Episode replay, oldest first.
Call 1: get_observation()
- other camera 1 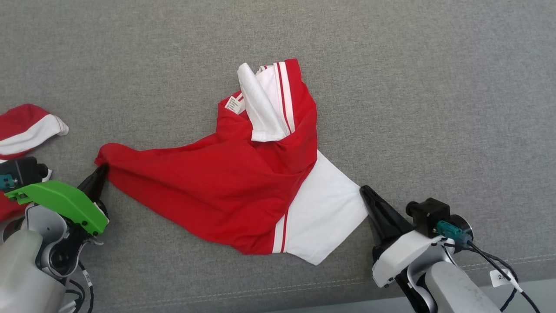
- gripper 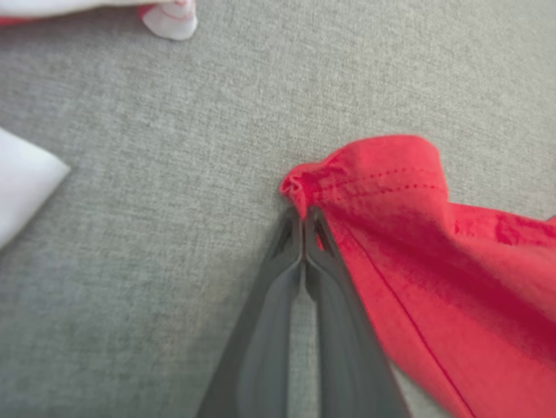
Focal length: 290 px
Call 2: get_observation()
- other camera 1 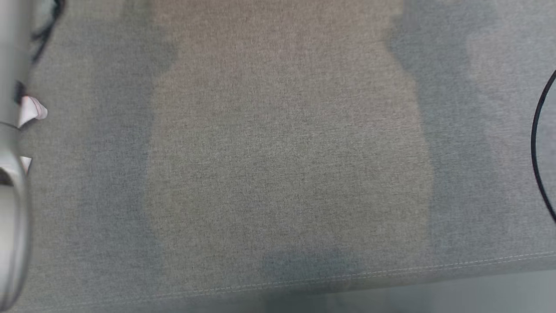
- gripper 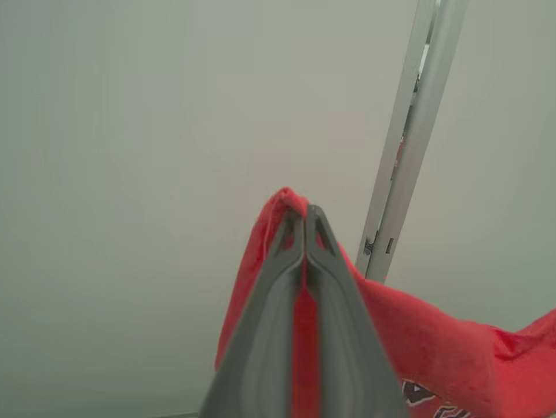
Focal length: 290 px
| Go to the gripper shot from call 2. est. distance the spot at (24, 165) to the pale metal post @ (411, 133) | 57 centimeters |
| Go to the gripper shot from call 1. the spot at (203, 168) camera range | 9 centimeters |
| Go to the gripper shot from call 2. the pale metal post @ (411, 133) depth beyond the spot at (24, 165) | 7 centimeters |
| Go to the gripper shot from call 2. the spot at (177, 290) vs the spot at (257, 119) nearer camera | the spot at (257, 119) |
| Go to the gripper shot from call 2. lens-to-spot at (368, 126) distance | 43 centimeters |
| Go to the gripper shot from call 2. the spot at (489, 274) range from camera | 59 centimeters |
